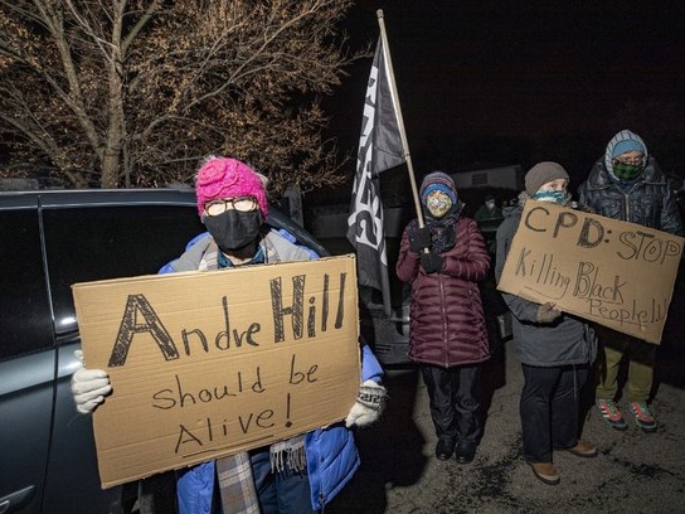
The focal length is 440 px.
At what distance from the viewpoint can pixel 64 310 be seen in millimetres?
1984

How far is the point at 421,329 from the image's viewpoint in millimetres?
3215

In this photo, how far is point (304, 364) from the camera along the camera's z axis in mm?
1685

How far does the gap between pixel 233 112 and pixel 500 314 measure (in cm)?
502

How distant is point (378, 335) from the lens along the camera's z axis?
15.1ft

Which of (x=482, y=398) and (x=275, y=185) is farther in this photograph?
(x=275, y=185)

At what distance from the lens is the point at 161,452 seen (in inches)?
61.9

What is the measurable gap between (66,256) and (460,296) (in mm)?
2360

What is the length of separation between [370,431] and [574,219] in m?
2.44

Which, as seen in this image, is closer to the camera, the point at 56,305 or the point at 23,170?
the point at 56,305

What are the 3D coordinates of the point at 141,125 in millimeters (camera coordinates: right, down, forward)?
(-3080, -2028, 6944)

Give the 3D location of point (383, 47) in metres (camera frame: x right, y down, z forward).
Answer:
(0.28, -1.39, 2.89)

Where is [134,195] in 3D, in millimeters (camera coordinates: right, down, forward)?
(-1087, -320, 2365)

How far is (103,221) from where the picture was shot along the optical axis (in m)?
2.25

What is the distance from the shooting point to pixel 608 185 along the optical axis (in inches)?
126

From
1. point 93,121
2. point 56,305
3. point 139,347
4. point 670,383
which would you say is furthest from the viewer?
point 93,121

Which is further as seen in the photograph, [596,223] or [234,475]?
[596,223]

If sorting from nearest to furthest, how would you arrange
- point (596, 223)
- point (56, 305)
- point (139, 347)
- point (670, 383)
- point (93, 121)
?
point (139, 347)
point (56, 305)
point (596, 223)
point (670, 383)
point (93, 121)

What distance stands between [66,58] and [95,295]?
21.2 feet

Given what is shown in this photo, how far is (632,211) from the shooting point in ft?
10.2

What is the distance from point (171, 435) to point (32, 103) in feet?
23.5

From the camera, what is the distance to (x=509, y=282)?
8.68 ft

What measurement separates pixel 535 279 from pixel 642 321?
68cm
